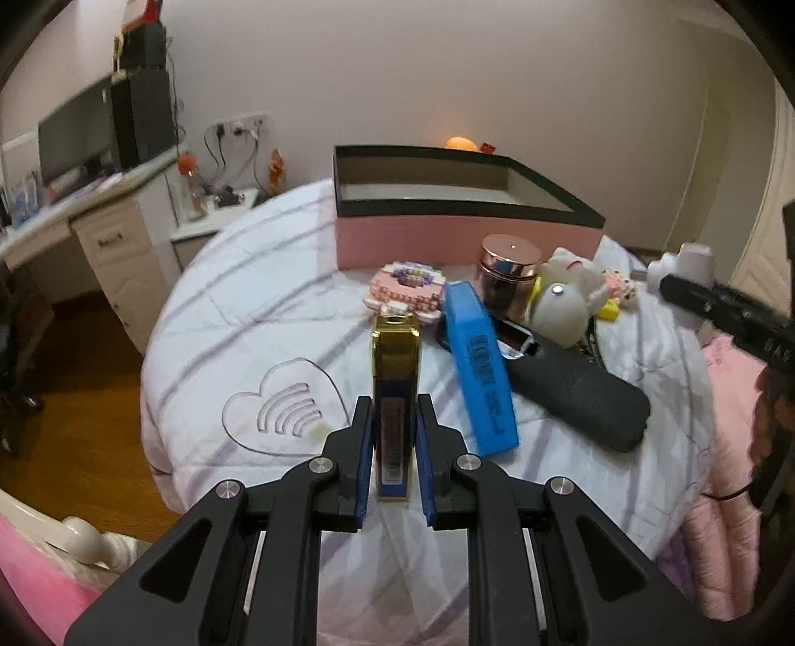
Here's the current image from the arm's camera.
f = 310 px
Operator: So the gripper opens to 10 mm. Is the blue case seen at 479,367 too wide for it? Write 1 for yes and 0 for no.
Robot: 1
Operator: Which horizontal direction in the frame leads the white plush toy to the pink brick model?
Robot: Left
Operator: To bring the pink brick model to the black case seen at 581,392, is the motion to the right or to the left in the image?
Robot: Right
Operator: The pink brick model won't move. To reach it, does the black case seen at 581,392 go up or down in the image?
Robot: Up
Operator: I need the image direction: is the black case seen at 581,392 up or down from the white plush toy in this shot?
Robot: Down
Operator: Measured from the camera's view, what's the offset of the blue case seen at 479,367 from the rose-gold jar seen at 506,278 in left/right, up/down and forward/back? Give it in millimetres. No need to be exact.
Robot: Left: 31 mm, down: 53 mm and back: 39 mm
